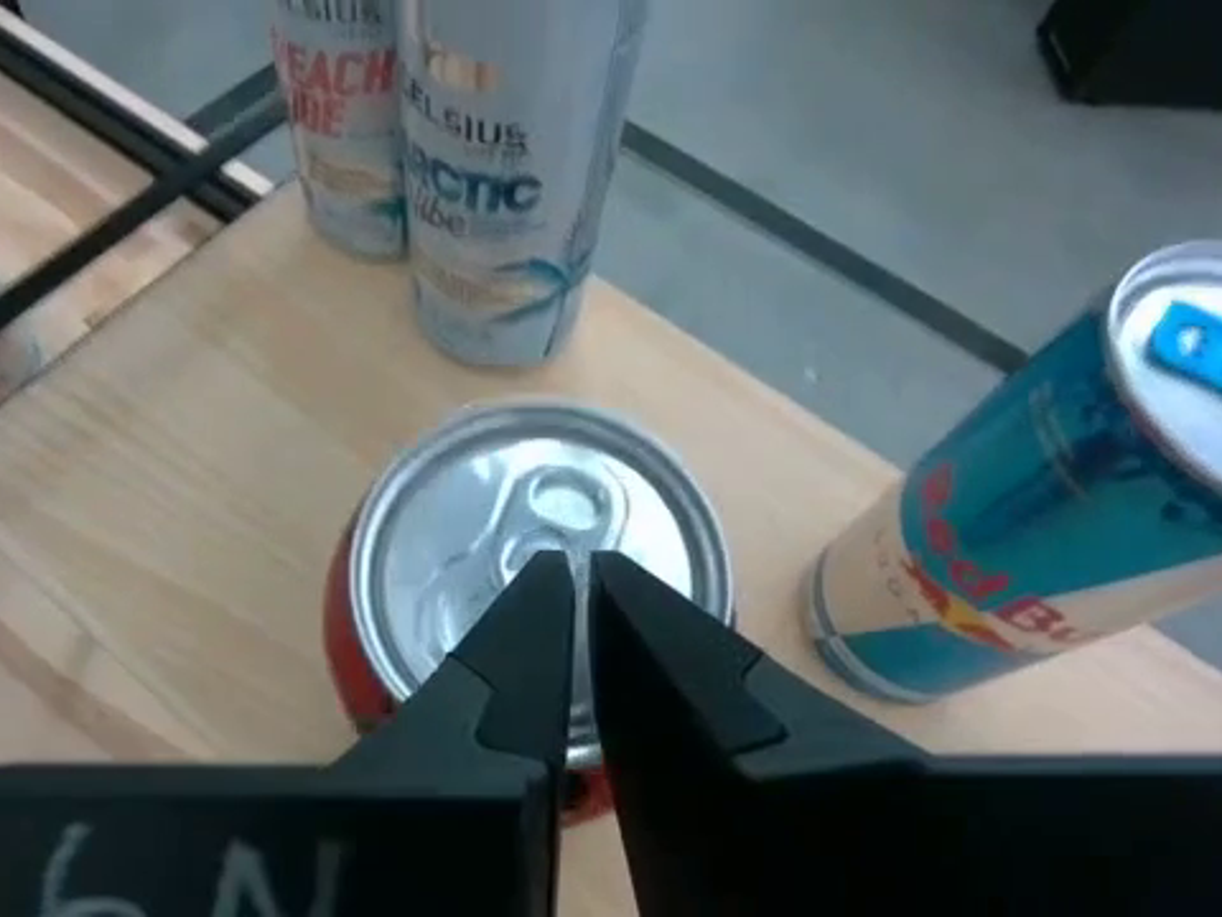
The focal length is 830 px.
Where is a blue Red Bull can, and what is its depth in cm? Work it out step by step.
Location: (1080, 510)
Edges: (1035, 356), (1131, 625)
Size in pixels = √((1131 - 1035)² + (625 - 356)²) = 286 px
True size ≈ 5.2 cm
Depth = focal length · true size / size in pixels = 830 · 5.2 / 286 = 15.1 cm
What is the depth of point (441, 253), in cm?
23.0
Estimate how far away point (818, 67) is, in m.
1.89
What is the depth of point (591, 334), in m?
0.28
